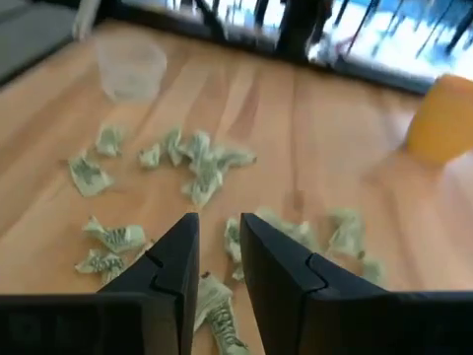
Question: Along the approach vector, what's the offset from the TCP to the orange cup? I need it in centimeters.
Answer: Approx. 28.2 cm

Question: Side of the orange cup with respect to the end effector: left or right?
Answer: Right

